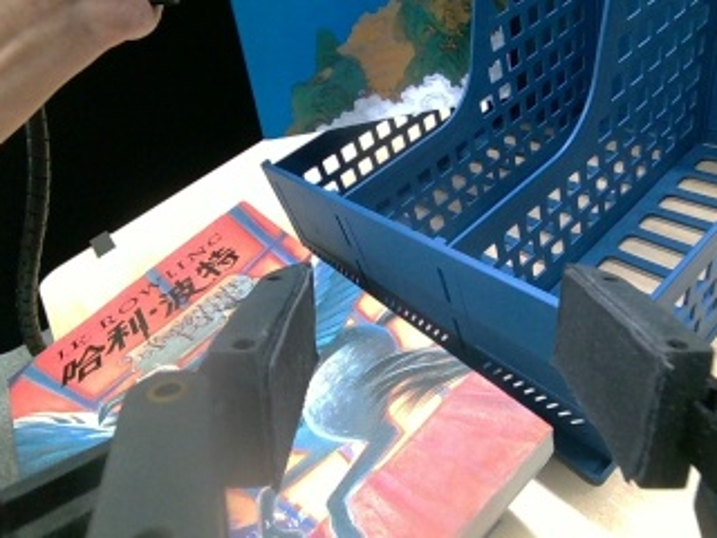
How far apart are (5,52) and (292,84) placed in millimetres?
142

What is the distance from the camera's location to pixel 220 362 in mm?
71

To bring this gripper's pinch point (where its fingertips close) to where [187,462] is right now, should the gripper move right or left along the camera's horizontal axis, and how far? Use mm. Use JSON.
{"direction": "left", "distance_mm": 36}

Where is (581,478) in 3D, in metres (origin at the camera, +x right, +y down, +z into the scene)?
(0.099, 0.094, 0.210)

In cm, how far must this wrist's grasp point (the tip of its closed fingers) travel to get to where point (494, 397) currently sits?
8.0

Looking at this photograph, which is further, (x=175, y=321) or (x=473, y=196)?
(x=473, y=196)

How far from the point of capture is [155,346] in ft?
0.873

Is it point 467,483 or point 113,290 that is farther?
point 113,290

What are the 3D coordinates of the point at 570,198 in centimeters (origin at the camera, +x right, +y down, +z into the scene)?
(11.8, -3.9, 26.2)

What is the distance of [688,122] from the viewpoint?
0.313m

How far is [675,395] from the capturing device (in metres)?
0.067

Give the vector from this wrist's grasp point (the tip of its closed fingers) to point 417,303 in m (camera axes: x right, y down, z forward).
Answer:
(0.016, 0.013, 0.155)

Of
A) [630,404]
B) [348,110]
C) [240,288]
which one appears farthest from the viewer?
[348,110]

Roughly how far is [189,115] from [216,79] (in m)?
0.105

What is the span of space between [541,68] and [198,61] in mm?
1001

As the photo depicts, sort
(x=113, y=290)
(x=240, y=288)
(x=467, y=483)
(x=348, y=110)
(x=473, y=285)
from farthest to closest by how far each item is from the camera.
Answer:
(x=113, y=290) > (x=348, y=110) > (x=240, y=288) > (x=473, y=285) > (x=467, y=483)

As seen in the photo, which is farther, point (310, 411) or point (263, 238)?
point (263, 238)

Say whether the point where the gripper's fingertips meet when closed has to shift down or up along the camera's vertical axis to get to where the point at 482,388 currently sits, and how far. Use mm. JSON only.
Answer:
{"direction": "down", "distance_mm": 38}

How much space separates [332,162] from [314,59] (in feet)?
0.631

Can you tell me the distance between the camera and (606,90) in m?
0.241

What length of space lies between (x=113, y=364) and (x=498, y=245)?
0.212 m

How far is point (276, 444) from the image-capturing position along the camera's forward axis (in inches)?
2.99

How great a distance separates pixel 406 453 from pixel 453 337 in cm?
9.5

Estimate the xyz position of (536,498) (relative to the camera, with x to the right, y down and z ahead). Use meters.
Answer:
(0.079, 0.102, 0.211)

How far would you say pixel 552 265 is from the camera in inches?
11.23

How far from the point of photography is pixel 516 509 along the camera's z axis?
0.211 metres

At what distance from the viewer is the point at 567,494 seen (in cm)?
20.7
